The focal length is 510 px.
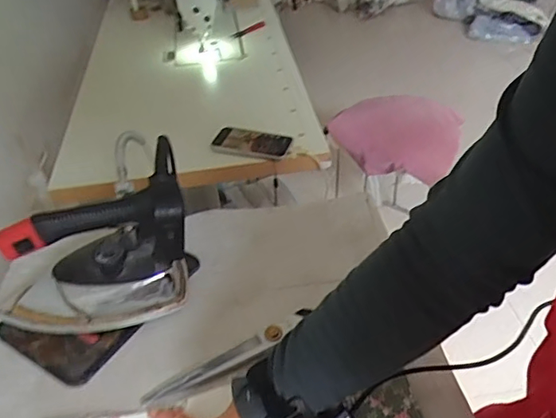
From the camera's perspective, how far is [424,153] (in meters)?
1.51

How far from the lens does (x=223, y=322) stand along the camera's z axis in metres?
0.59

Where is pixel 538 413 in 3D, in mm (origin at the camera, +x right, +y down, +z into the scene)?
(203, 160, 396)

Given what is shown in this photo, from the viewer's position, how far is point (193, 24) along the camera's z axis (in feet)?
4.25

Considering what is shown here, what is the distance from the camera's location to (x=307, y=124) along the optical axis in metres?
1.45

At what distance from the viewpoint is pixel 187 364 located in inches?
22.02

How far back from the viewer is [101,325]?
0.57m

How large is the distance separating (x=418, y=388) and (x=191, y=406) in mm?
226

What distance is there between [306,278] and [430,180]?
100.0 cm

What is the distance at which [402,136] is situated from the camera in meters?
1.52

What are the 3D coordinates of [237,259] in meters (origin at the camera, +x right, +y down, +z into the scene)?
(-0.053, 0.066, 0.664)

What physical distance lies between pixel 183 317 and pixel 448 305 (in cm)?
31.6

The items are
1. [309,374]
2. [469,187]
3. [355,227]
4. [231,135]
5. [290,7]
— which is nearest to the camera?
[469,187]

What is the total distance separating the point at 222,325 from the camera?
58.7 cm

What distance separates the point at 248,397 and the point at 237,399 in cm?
1.2

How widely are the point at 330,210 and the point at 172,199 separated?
249 mm

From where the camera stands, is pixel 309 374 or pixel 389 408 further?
pixel 389 408

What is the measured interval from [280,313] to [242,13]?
1142mm

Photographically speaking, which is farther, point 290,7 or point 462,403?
point 290,7

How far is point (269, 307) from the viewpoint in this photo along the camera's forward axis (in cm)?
61.1

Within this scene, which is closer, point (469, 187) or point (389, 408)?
point (469, 187)

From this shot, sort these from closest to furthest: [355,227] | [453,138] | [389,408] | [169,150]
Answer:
[389,408], [169,150], [355,227], [453,138]

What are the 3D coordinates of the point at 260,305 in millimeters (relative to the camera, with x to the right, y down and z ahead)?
(-22, 116, 612)
